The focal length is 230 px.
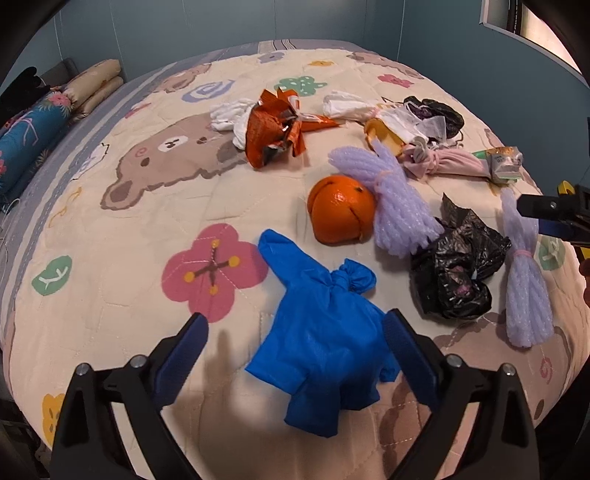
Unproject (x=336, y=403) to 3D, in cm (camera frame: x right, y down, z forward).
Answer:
(2.1, 7.7, 9.4)

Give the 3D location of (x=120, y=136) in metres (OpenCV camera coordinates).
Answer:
(-0.349, -0.228, 0.309)

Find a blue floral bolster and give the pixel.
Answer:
(30, 137)

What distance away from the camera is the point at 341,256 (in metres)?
0.162

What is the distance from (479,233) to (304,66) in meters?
0.493

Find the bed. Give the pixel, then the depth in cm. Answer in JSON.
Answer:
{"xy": [111, 259], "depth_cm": 16.6}

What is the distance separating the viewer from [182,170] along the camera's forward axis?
23.3 cm

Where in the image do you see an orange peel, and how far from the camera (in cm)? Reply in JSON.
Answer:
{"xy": [339, 211], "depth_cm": 15.6}

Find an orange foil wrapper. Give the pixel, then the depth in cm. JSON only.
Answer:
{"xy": [273, 129], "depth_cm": 19.7}

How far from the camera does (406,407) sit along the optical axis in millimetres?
99

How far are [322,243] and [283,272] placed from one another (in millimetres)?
42

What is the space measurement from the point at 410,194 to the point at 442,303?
74 millimetres

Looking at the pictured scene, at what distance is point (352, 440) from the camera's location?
0.300 ft

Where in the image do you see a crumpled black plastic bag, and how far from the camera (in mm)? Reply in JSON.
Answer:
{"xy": [457, 273], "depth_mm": 108}

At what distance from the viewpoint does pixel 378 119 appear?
23.2cm

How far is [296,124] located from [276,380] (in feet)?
0.751

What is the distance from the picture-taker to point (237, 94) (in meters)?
0.329

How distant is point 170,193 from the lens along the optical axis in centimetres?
21.3

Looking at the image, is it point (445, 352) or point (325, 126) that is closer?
point (445, 352)

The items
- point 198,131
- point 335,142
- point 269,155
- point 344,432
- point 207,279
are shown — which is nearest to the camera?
point 344,432

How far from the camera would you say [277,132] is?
20.1cm

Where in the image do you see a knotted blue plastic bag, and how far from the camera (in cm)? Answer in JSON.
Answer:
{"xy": [325, 332], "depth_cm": 10.8}
